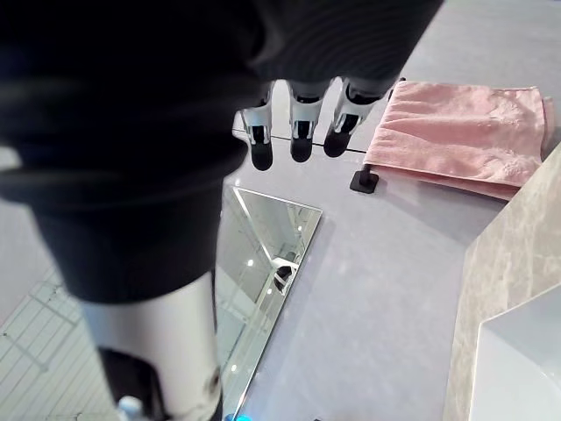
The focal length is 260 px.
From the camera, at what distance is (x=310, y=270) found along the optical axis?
57.0 cm

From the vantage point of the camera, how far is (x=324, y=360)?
18.56 inches

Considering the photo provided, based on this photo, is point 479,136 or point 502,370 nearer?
point 502,370

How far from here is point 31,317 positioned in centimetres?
58.8

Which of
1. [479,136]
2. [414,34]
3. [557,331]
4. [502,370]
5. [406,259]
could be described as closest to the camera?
[414,34]

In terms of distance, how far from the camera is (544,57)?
2.183 ft

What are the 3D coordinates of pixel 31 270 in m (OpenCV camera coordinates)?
(-0.603, 0.128, 0.650)

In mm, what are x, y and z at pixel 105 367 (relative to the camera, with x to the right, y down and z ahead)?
(-40, 36, 63)

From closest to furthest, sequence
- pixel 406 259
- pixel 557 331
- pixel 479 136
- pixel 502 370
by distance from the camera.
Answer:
pixel 557 331, pixel 502 370, pixel 406 259, pixel 479 136

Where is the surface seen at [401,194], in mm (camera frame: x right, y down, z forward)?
(295, -58, 619)

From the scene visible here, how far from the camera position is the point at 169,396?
0.210 feet

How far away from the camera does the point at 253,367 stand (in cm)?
48.0

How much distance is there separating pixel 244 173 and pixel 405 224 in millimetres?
447

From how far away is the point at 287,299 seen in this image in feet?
1.790

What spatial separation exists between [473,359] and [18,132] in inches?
18.27

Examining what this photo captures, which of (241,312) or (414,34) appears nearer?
(414,34)

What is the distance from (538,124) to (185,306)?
0.806m

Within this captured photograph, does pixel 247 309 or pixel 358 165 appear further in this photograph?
pixel 358 165

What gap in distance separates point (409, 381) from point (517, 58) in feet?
2.772

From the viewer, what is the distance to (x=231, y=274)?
0.588 meters

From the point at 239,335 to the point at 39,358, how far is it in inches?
16.56

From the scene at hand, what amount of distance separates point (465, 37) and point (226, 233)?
0.898 meters

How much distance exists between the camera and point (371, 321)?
489mm
